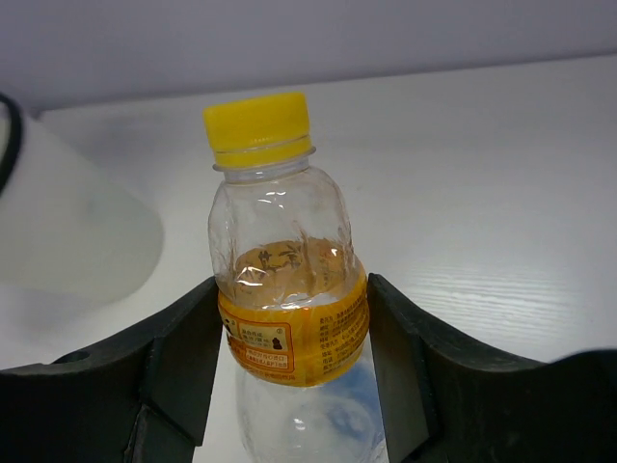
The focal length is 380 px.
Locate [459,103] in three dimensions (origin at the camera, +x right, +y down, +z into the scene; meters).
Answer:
(0.194, -0.169, 0.492)

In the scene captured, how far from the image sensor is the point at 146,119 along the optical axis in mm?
660

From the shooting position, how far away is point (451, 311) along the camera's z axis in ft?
1.335

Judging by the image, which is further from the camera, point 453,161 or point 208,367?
point 453,161

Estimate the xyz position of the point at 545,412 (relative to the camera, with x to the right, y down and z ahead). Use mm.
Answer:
(25, 19, 41)

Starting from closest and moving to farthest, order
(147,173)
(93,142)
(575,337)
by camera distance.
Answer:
(575,337), (147,173), (93,142)

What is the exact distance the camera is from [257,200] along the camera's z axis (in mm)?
116

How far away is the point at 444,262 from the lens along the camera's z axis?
0.427 metres

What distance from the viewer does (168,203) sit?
0.577 meters

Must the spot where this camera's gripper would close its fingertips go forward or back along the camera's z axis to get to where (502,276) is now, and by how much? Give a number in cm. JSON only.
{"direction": "forward", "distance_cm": 25.5}

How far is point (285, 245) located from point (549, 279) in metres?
0.375

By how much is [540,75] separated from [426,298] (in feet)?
1.043

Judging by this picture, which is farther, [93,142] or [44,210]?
[93,142]

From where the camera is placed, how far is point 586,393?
0.035 metres

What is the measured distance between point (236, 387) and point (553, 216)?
0.404 m

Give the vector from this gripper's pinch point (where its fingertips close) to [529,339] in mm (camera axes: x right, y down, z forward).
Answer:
(224, 85, 227)

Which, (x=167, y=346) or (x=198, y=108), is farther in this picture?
(x=198, y=108)

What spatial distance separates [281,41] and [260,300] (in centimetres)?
49.4

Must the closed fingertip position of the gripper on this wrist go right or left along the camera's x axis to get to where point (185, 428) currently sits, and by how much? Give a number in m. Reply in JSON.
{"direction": "left", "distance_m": 0.026}

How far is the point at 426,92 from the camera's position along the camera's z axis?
512mm

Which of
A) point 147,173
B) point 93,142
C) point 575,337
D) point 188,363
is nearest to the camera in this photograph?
point 188,363

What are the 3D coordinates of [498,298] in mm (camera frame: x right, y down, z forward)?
(198, 67, 398)

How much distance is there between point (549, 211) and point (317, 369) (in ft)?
1.311

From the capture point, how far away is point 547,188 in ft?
1.386

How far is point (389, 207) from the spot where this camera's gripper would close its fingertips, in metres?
0.341

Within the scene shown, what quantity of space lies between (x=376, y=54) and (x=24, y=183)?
43.6 cm

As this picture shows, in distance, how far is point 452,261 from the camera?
1.394 feet
